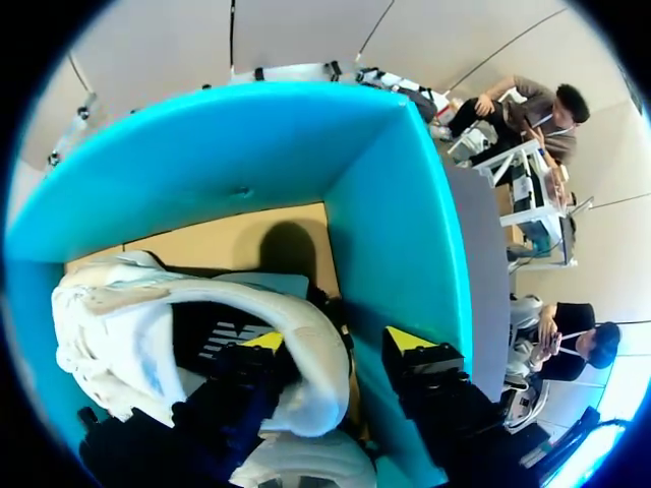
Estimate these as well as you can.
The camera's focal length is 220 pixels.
Which one is closer to the lens, the spot at pixel [508, 332] or the spot at pixel [290, 222], in this image?
The spot at pixel [290, 222].
Straight-line distance, the spot at pixel [398, 339] to the spot at pixel [339, 290]? I need it in centimetres.
10.8 cm.
How far is the spot at pixel [184, 264] from me, looking through this camera? I need it in centimetres.
15.1 cm.
What is the distance between the camera and the spot at pixel [398, 339]? I need it in centimetres.
8.9 cm.
When you look at this picture and think about how far things are from the camera, which would you say is nearer, the spot at pixel [260, 375] or the spot at pixel [339, 290]?
The spot at pixel [260, 375].
Distance, the spot at pixel [184, 264] to the spot at pixel [508, 332]? I need it in centimetres.
50.6 cm.
If you stretched a string from the spot at pixel [260, 375] straight to the spot at pixel [260, 255], how long would it be? I need it in centimetres.
12.3 cm.
